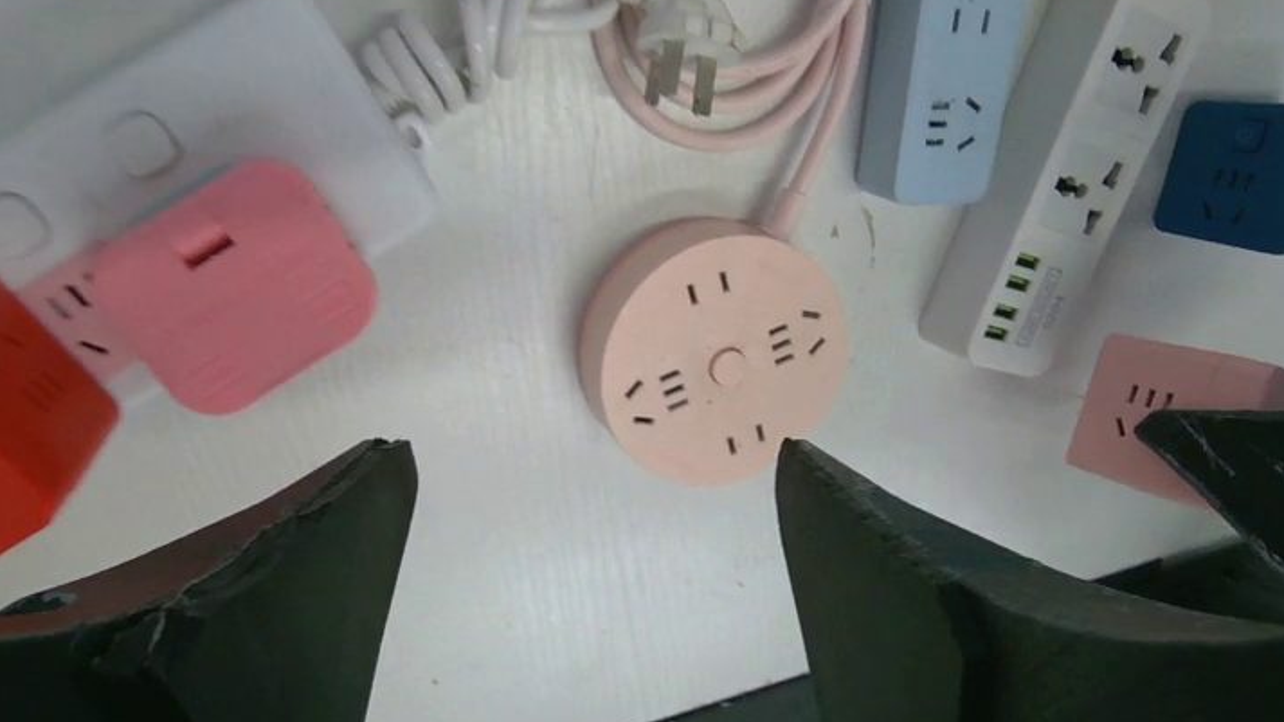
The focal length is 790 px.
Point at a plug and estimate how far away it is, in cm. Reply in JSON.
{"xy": [1257, 179], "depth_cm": 31.9}
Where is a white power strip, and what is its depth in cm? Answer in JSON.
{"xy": [1124, 22], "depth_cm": 28.5}
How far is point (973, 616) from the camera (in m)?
0.07
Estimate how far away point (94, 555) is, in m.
0.28
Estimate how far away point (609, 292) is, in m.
0.29
